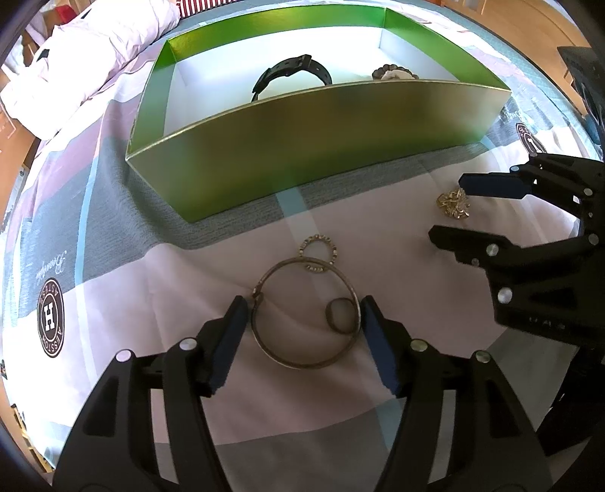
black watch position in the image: <291, 73>
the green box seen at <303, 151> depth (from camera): 0.119 meters
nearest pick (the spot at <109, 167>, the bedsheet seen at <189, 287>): the bedsheet seen at <189, 287>
